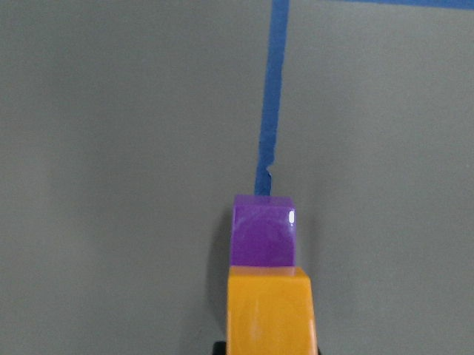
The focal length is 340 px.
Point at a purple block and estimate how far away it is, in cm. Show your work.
Position in the image: (264, 225)
Endpoints: (232, 229), (295, 232)
Apparent span = sqrt((295 - 232)**2 + (232 - 229)**2) = 63 px
Physical span ~ 3.0 cm
Depth = focal length * physical span / apparent span = 340 * 3.0 / 63 = 16.2 cm
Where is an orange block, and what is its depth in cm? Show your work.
Position in the image: (270, 312)
Endpoints: (227, 310), (313, 310)
Apparent span = 313 - 227 = 86 px
Physical span ~ 3.1 cm
Depth = focal length * physical span / apparent span = 340 * 3.1 / 86 = 12.3 cm
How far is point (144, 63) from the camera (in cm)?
20.2
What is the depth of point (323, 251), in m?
0.20
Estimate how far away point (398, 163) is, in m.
0.20
